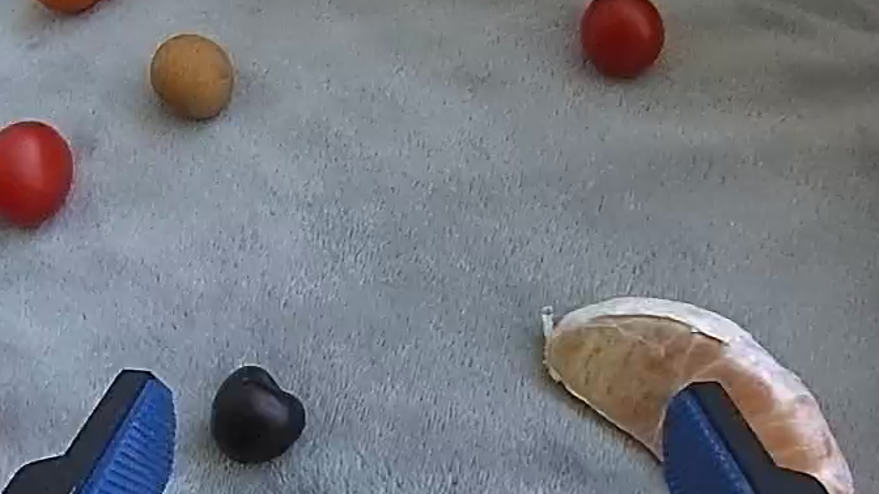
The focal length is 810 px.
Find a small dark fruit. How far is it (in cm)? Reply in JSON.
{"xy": [258, 417], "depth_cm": 18.7}
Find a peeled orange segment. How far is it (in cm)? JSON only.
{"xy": [628, 353], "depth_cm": 18.2}
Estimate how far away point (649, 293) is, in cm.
20.2
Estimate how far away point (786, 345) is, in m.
0.19
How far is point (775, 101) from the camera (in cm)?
22.2
